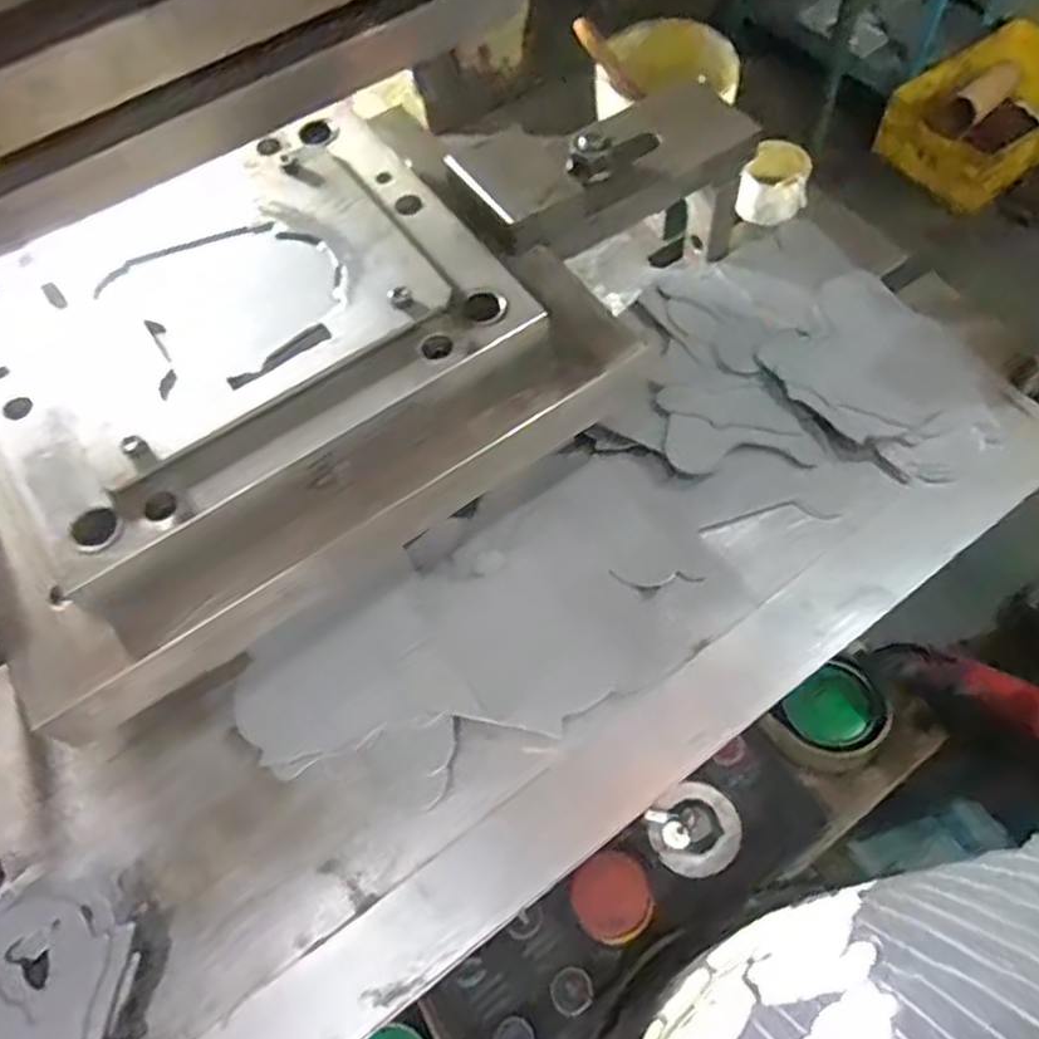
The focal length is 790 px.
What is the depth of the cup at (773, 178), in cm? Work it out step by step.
Edges: (772, 139), (772, 227)
True span ≈ 8.8 cm
Span in pixels = 227 - 139 = 88 px
Distance from the camera = focal length * true span / span in pixels = 790 * 8.8 / 88 = 79.0 cm
